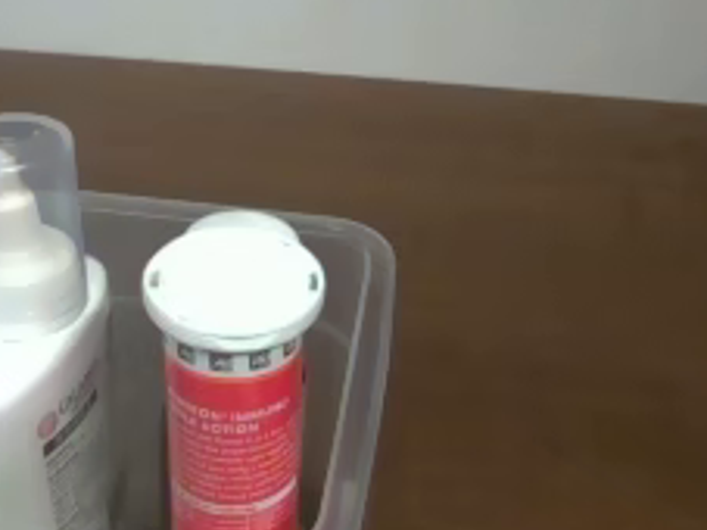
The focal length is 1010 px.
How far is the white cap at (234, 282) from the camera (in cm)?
19.3
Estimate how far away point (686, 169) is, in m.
0.527
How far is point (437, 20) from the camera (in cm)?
61.3
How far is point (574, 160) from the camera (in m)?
0.536
